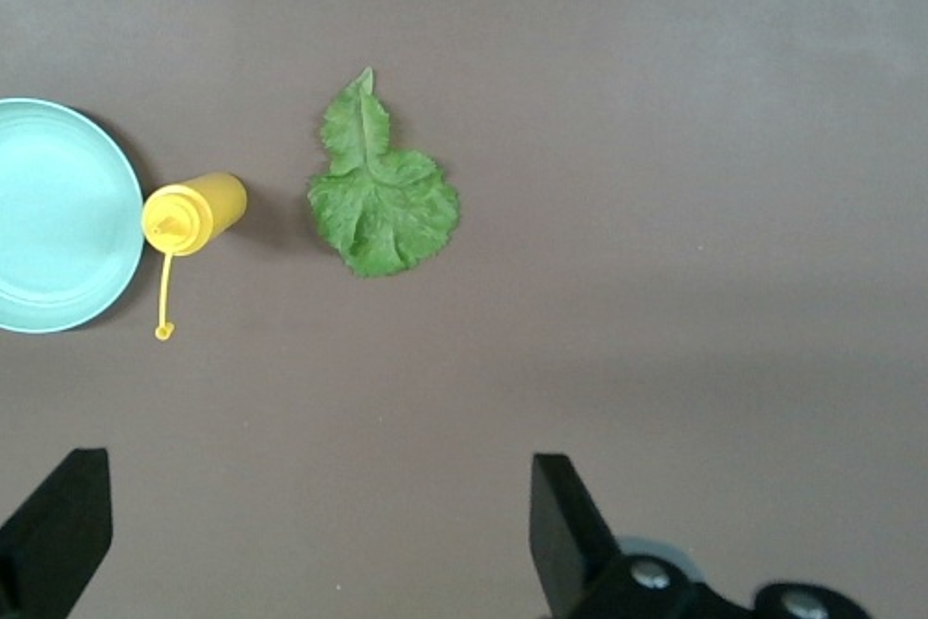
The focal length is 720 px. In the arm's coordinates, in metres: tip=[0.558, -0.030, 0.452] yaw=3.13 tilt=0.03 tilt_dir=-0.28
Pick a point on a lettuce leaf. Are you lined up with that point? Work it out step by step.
Lettuce leaf: pixel (382, 197)
Where the gripper would land: (371, 223)
Gap right in the picture ≈ 0.009 m
Gap up in the picture ≈ 0.021 m
Picture right, in the arm's axes = (cos(yaw), sin(yaw)) = (cos(3.13), sin(3.13)) = (-1.000, 0.012)
Picture up, in the arm's axes = (-sin(yaw), cos(yaw)) = (-0.012, -1.000)
Move = gap right * picture right + gap up * picture up = 0.009 * (-1.000, 0.012) + 0.021 * (-0.012, -1.000) = (-0.009, -0.021) m
Target = tip + move = (0.558, -0.030) + (-0.009, -0.021) = (0.549, -0.051) m
Length of the move = sqrt((-0.009)^2 + (-0.021)^2) = 0.023 m
Lined up (within 0.02 m)? 0.023 >= 0.02, so no
